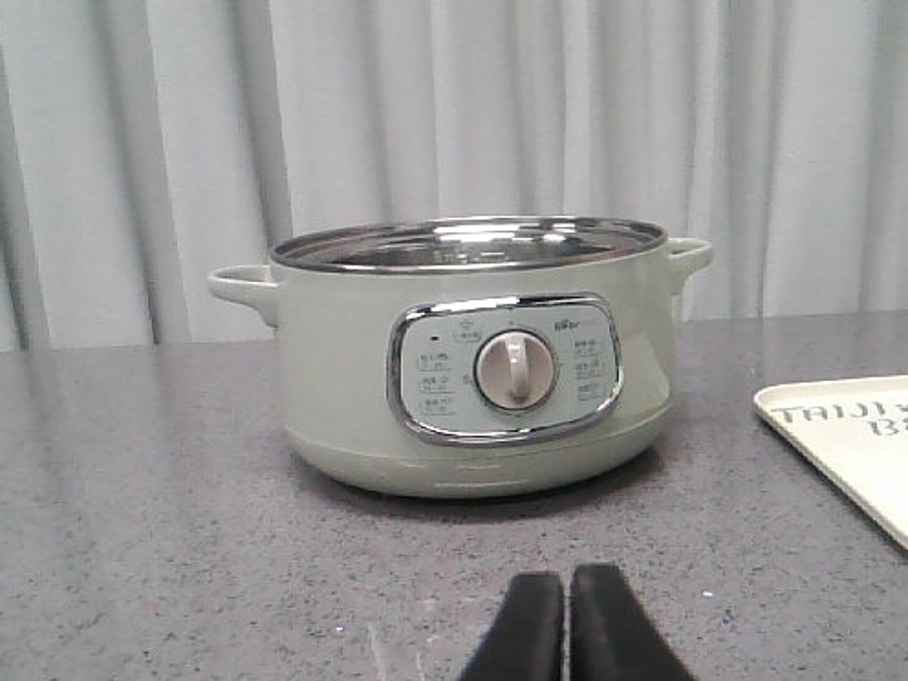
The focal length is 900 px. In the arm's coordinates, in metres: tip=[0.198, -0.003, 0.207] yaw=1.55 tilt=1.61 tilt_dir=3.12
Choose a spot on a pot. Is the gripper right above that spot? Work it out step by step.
Pot: at (475, 394)
Spot straight below the gripper: below the picture
Offset right in the picture ≈ -0.037 m
Offset up in the picture ≈ 0.318 m
Picture right, in the arm's axes = (cos(yaw), sin(yaw)) = (cos(1.55), sin(1.55)) = (0.021, 1.000)
Picture up, in the arm's axes = (-sin(yaw), cos(yaw)) = (-1.000, 0.021)
Move = offset right · picture right + offset up · picture up = -0.037 · (0.021, 1.000) + 0.318 · (-1.000, 0.021) = (-0.319, -0.030) m
Goal = tip + move = (0.198, -0.003) + (-0.319, -0.030) = (-0.121, -0.033) m
Distance to move = √((-0.319)² + (-0.030)²) = 0.320 m
Lined up (within 0.02 m)? 0.320 ≥ 0.02, so no
